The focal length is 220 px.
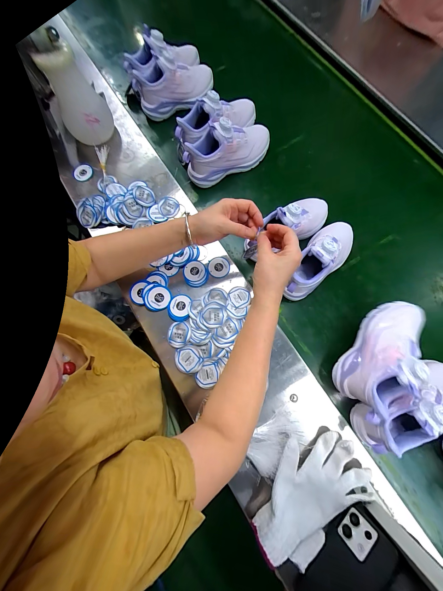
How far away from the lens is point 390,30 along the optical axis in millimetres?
516

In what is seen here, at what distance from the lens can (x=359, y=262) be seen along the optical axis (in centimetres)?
49.5

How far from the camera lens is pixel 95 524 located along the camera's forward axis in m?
0.144

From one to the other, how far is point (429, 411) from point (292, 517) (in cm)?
26.9

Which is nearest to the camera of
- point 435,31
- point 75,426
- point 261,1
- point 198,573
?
point 75,426

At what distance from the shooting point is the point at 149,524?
0.174 metres

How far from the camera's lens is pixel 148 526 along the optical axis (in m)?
0.172

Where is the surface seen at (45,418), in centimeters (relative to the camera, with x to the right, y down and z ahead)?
(-15.9, 11.1, 20.1)

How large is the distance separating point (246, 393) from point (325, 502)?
25.3 cm

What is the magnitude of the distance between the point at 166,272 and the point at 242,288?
164 millimetres

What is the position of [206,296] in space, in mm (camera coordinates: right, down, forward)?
(-31, 3, 460)

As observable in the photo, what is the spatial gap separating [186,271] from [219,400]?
0.873 ft

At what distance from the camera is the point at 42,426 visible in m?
0.192

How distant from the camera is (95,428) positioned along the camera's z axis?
214mm

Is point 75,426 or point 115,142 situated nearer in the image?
point 75,426

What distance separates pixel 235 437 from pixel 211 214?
32.0 centimetres

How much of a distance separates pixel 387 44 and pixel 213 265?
688 mm

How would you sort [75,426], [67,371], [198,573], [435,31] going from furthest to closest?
[198,573], [435,31], [67,371], [75,426]

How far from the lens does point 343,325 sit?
471mm

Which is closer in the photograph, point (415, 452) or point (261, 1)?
point (415, 452)

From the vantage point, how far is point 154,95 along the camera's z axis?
532mm

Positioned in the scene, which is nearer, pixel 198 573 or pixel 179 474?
pixel 179 474

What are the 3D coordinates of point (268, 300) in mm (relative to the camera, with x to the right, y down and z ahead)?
(67, 7, 320)
